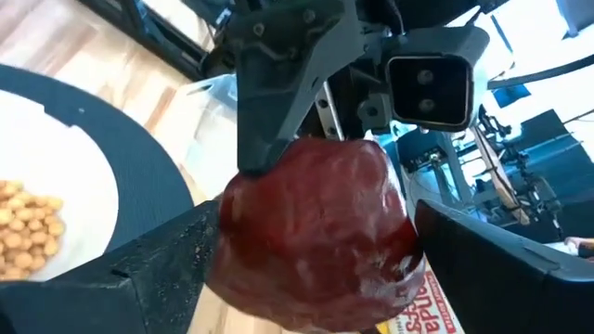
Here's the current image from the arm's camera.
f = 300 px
[request] Depth to the red skin at (316,237), please. [centimetres] Roughly is fine. Leave out the unit.
[reply] 9
